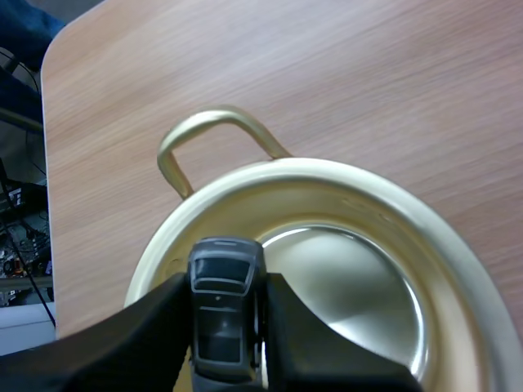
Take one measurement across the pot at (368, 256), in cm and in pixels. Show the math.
Real size ~ 13.6 cm
Edge pixels: (179, 206), (500, 297)
Size in the image = sqrt((500 - 179)**2 + (297 - 206)**2) = 334 px
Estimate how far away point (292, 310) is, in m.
0.084
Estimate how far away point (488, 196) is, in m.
0.172
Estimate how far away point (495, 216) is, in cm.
16.9
